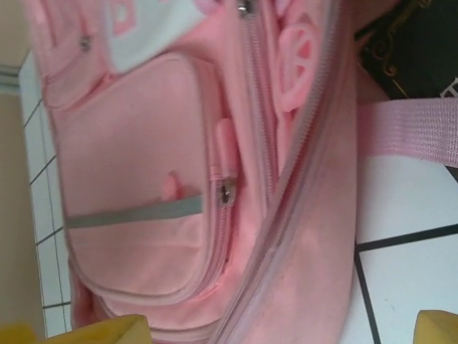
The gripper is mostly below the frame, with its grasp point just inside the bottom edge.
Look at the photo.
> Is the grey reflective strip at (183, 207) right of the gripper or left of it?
left
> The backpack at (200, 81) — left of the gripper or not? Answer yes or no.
yes
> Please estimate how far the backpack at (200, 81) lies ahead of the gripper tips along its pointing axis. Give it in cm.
14.9
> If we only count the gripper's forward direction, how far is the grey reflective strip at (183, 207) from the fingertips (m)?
0.125
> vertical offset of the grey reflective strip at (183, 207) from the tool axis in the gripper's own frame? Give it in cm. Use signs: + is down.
3.7
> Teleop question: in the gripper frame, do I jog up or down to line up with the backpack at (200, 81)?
up
